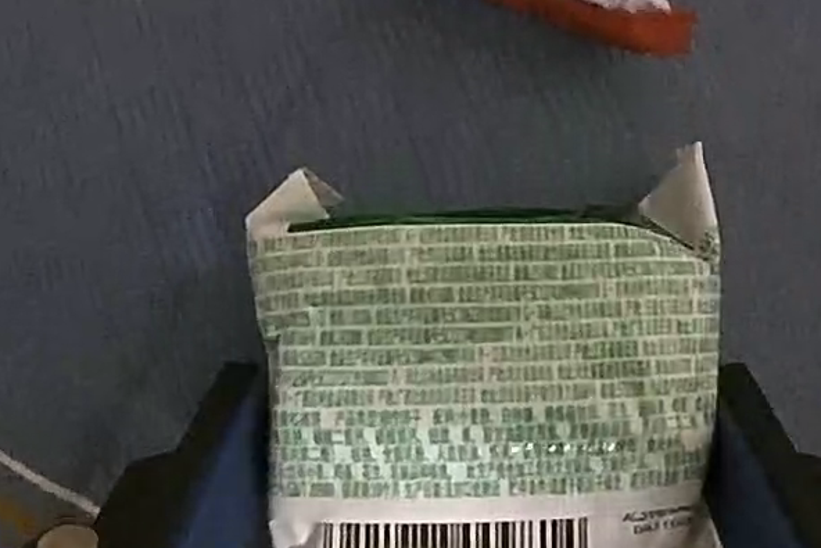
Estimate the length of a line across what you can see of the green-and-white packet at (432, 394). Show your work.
True span ≈ 5.6 cm
Endpoints: (269, 405), (717, 376)
Span in the image = √((717 − 269)² + (405 − 376)²) = 449 px
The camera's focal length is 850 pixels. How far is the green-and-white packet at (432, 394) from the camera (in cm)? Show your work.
Distance = focal length × true span ÷ span in the image = 850 × 5.6 ÷ 449 = 10.6 cm
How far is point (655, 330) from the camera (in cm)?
10.2
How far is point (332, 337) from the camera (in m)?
0.100
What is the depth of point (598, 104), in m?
0.136
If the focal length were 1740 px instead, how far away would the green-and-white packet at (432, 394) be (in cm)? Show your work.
Distance = focal length × true span ÷ span in the image = 1740 × 5.6 ÷ 449 = 21.7 cm
